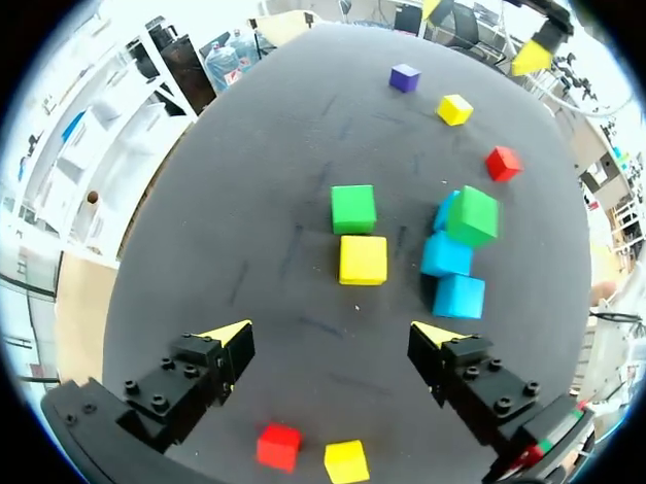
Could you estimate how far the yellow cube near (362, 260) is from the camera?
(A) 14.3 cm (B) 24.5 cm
(A) 14.3 cm
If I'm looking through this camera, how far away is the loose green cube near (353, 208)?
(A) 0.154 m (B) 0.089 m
(A) 0.154 m
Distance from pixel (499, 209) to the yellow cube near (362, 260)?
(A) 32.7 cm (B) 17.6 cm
(B) 17.6 cm
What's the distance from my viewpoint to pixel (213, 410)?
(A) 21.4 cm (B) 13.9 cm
(B) 13.9 cm
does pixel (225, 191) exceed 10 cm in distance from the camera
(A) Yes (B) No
(A) Yes
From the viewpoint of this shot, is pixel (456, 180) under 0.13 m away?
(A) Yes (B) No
(B) No
